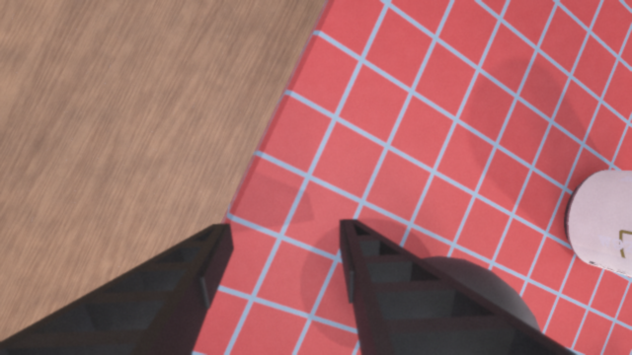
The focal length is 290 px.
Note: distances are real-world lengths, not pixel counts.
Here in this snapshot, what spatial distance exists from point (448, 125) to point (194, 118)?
746 mm

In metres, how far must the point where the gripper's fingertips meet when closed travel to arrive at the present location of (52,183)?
0.85

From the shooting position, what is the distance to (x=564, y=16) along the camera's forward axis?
5.74 inches

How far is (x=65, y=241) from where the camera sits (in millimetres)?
700

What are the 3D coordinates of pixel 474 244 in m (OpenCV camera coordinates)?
(0.078, 0.033, 0.141)

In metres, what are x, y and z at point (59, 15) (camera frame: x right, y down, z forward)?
(-0.596, -0.378, 0.665)

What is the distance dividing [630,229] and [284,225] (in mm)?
152

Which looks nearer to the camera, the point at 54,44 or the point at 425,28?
the point at 425,28

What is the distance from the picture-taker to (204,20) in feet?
2.45

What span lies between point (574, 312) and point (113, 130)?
34.35 inches

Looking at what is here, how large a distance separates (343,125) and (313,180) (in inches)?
1.02

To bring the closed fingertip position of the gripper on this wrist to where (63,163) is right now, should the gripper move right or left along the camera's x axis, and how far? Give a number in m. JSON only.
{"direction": "left", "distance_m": 0.596}

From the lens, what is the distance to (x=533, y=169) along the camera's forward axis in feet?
0.48

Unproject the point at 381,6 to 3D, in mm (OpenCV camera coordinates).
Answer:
(27, -71, 119)

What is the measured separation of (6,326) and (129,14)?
0.81 m

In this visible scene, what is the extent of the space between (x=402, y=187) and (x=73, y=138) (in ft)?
2.77

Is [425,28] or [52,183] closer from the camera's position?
[425,28]

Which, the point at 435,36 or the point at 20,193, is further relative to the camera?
the point at 20,193

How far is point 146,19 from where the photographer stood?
2.337 feet

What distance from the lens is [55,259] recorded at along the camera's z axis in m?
0.70

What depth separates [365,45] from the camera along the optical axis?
11.8 cm

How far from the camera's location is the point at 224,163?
2.581 feet

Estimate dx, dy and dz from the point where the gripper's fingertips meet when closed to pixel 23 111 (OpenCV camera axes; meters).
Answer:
(-0.665, -0.172, 0.558)

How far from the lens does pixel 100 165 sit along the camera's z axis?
0.71 meters
